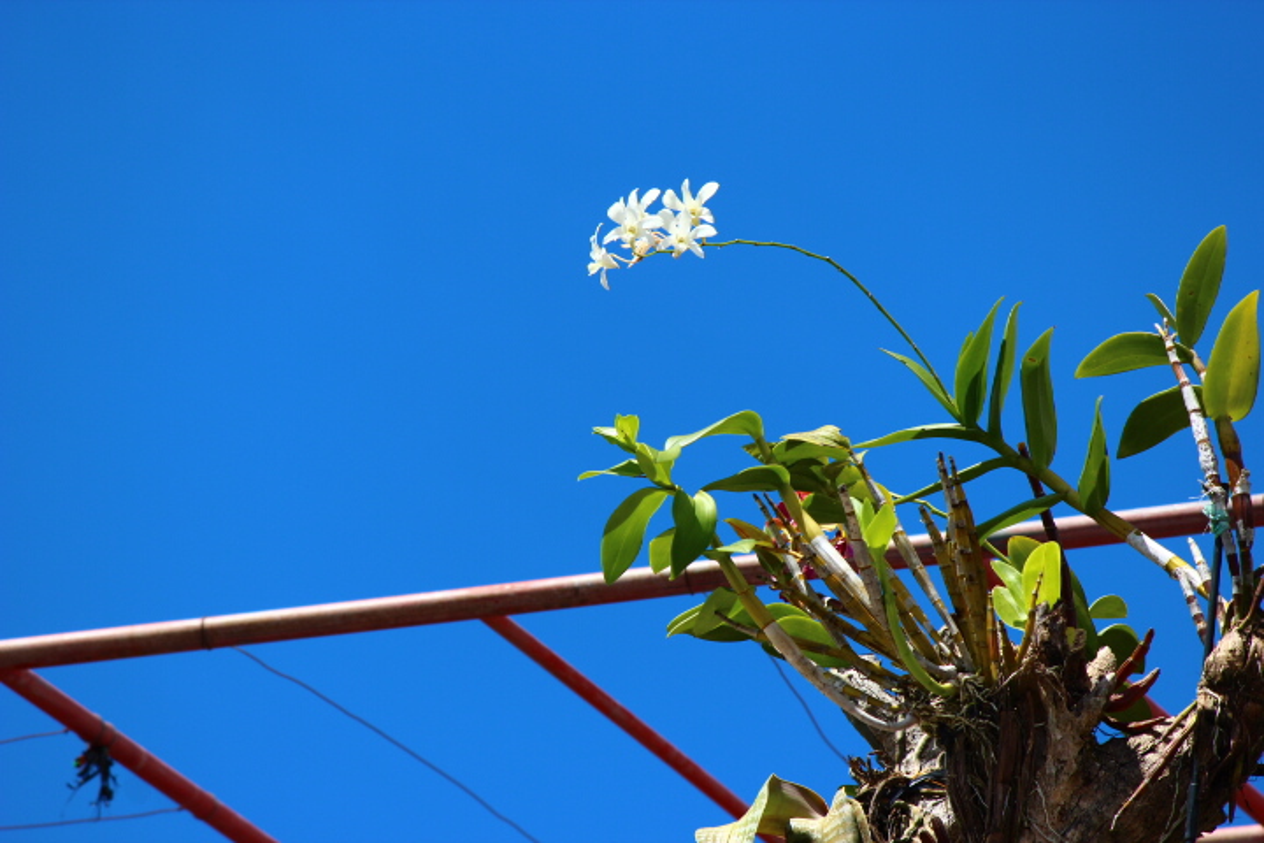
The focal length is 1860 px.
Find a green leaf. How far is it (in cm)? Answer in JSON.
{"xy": [1040, 401], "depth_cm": 136.7}
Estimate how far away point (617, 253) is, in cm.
145.2
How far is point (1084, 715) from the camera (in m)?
1.261
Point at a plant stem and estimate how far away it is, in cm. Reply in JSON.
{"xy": [854, 283], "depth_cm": 148.4}
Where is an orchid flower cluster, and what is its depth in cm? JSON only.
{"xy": [653, 227], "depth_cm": 142.2}
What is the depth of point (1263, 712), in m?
1.207
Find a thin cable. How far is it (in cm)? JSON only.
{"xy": [806, 708], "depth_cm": 185.8}
